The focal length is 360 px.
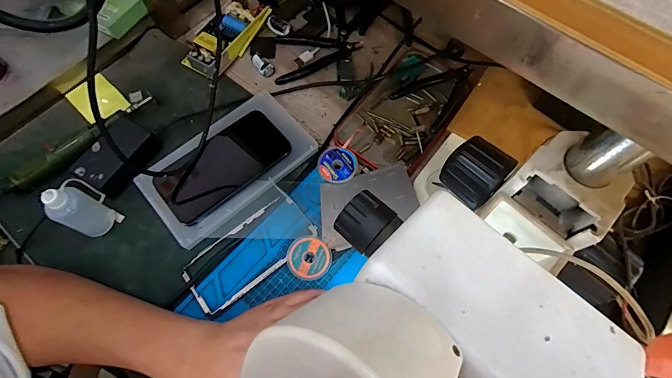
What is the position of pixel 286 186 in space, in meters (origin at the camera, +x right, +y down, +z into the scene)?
(-0.057, -0.003, 0.423)

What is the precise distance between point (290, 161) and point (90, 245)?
0.232 metres

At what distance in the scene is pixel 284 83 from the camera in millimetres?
486

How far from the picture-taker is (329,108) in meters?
0.477

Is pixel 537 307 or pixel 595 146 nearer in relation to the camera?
pixel 537 307

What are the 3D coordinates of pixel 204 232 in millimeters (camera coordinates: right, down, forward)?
(-142, 47, 392)

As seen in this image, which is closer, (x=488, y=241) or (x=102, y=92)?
(x=488, y=241)

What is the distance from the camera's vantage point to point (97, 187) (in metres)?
0.393

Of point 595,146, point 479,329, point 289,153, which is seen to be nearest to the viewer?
point 479,329

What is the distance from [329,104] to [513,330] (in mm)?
385

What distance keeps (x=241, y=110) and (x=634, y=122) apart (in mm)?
371

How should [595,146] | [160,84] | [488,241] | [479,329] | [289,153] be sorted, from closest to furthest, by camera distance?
[479,329], [488,241], [595,146], [289,153], [160,84]

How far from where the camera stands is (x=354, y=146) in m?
0.446

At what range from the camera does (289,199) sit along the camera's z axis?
416mm

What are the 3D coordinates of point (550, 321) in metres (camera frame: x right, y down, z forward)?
(0.088, 0.054, 0.149)

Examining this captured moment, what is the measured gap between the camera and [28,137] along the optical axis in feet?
1.477

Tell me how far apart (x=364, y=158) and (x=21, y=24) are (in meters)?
0.384

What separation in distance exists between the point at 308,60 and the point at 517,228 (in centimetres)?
35.4

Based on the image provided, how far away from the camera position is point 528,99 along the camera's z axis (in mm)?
450

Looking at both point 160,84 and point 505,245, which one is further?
point 160,84

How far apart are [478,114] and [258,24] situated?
31.8 cm

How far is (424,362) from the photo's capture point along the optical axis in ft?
0.355

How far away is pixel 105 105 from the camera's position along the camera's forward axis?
18.23 inches
